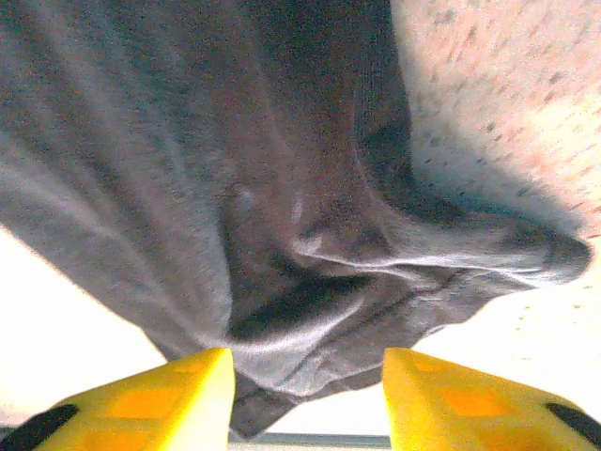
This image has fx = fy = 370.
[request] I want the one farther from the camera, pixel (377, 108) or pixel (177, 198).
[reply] Pixel (177, 198).
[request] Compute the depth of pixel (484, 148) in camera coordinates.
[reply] 124 millimeters.
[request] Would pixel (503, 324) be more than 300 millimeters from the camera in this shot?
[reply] No.
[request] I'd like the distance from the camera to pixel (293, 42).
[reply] 116 millimeters.
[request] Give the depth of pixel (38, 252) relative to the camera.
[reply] 206 millimeters.
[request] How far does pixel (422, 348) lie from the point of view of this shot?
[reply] 182 millimeters.
